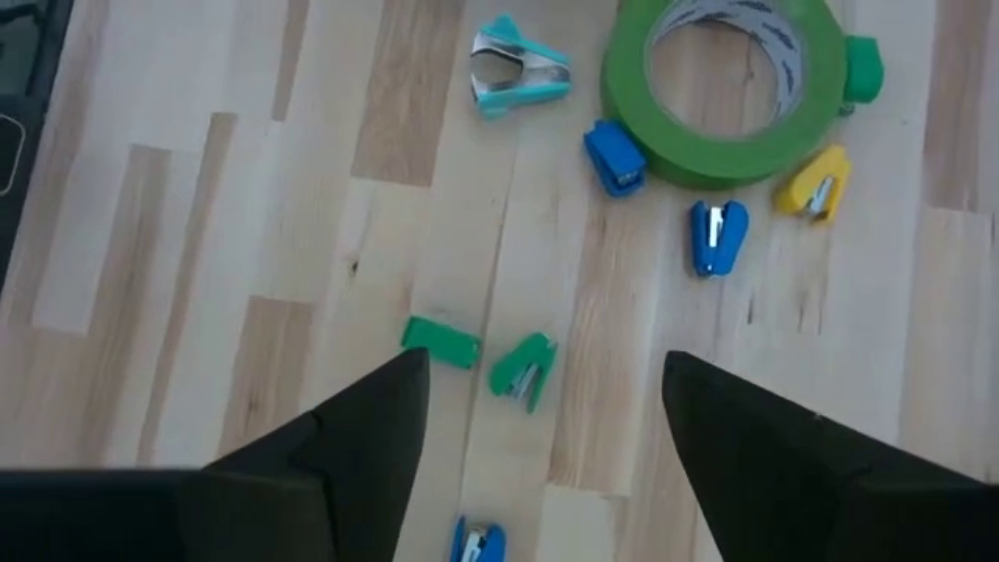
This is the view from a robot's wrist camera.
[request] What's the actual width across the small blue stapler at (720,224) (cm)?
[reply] Best guess: 2.5 cm.
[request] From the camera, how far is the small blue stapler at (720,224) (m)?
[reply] The depth is 0.259 m.
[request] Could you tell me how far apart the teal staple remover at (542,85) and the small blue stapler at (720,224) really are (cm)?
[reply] Estimated: 11.8 cm.
